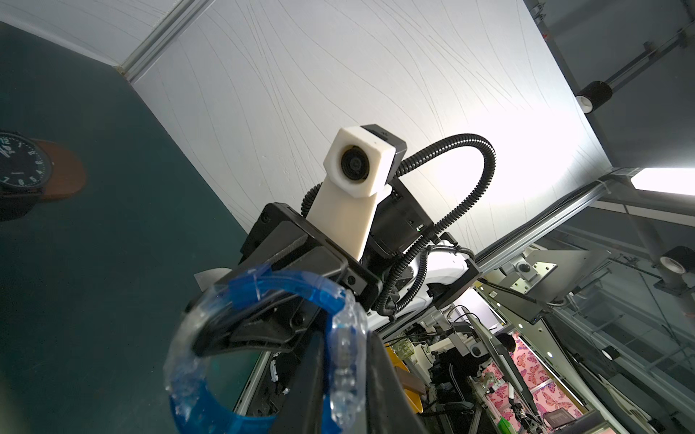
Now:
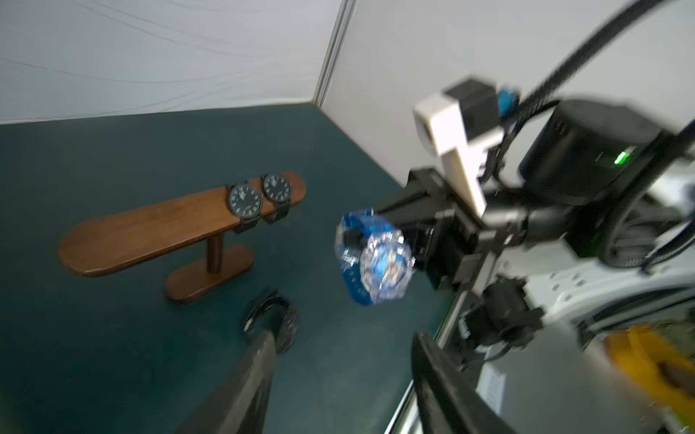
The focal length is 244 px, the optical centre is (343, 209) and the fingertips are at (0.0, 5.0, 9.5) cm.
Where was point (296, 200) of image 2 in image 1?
[60, 194]
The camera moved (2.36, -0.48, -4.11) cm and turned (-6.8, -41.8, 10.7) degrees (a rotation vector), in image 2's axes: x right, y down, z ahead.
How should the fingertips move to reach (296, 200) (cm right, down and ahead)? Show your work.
Same point in image 1: (60, 194)
Lens distortion: small
Corrected for the turn = (60, 194) rotated by (6.8, 41.8, -10.7) degrees = (309, 195)
Shift in x = 309 − 296 = 13 px
Pixels from centre = 309 − 343 = -34 px
Depth = (focal length × move right − pixels from centre × move ahead) / shift = (244 × 2.36 − (-34) × (-4.11)) / 13 = (575.84 − 139.74) / 13 = 436.1 / 13 = 33.5 cm
Right of the camera = (x − centre x) × depth / focal length = (296 − 343) × 33.5 / 244 = -6.5 cm
Down from the camera = (y − centre y) × depth / focal length = (200 − 209) × 33.5 / 244 = -1.2 cm
From the fingertips = (right, down, depth) − fingertips = (-6.5, -1.2, 33.5) − (0.0, 5.0, 9.5) = (-6.5, -6.2, 24.0) cm
If I closed now, would that point be between the fingertips? no
